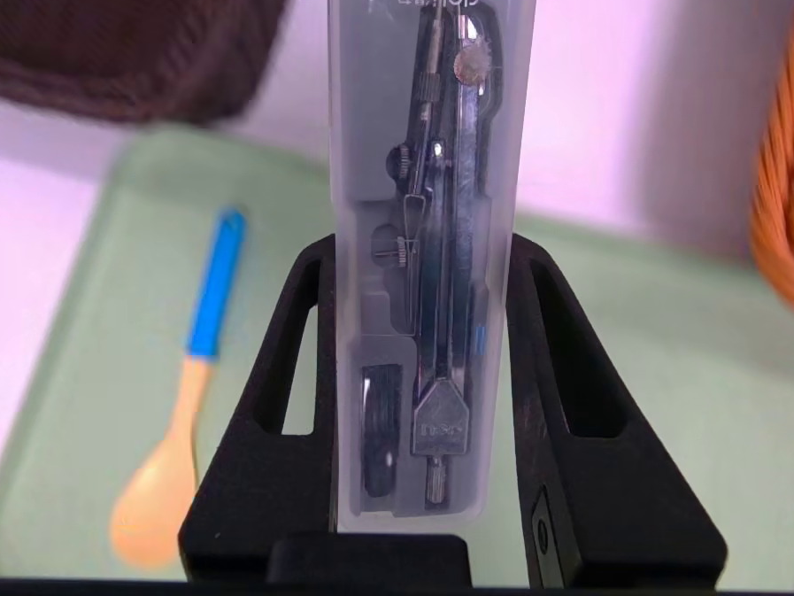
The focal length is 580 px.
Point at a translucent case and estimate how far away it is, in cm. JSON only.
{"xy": [430, 14], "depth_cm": 9.2}
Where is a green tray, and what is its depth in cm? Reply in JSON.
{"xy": [753, 389], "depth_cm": 25.2}
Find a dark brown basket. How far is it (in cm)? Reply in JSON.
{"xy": [108, 39], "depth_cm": 34.1}
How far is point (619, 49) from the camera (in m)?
0.30
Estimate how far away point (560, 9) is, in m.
0.31
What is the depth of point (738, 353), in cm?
25.6
